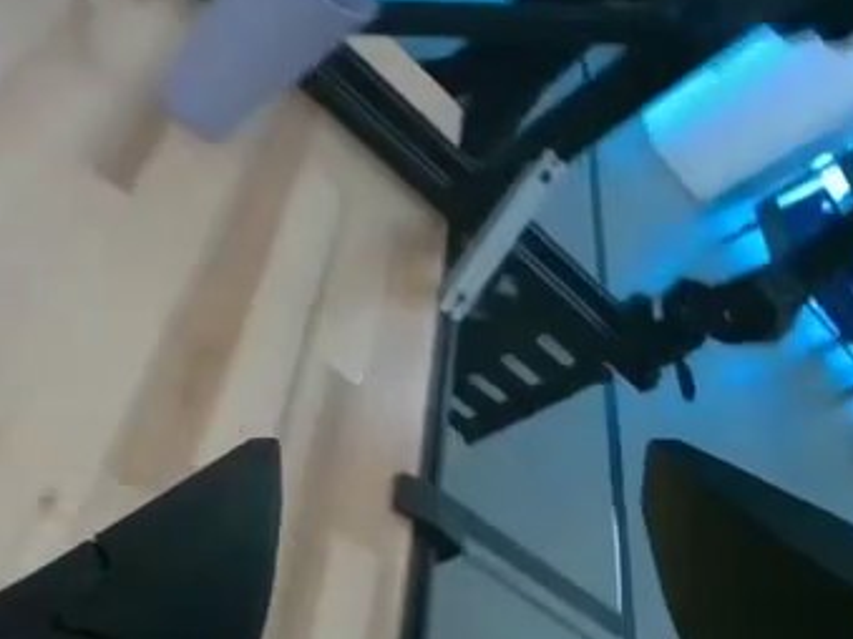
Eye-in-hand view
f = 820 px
Q1. State the distance between the gripper fingertips and the small purple cup near [262, 23]. Report lengths in cm. Tell me briefly.
A1. 40.1 cm in a straight line.

